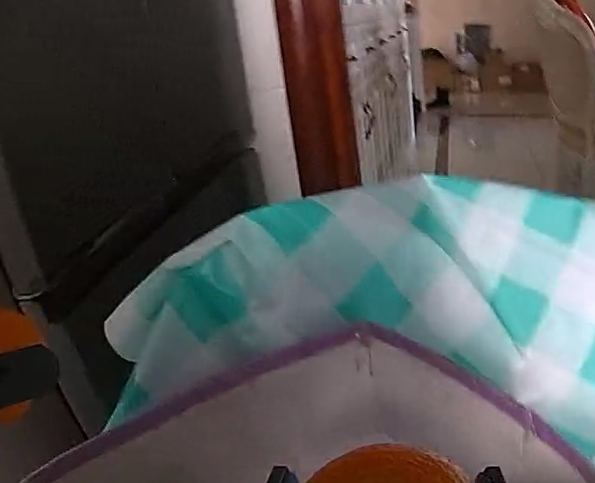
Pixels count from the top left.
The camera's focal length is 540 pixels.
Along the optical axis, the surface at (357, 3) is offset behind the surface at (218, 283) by 1388 mm.
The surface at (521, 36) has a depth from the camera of 5198 mm.
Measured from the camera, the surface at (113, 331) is 458 mm away.
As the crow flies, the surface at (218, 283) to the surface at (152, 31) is 592 mm.
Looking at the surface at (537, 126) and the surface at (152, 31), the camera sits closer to the surface at (152, 31).
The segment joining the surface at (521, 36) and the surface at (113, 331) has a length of 5844 mm.
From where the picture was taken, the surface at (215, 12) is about 1049 mm away.
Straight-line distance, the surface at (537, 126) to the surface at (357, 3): 2943 mm.
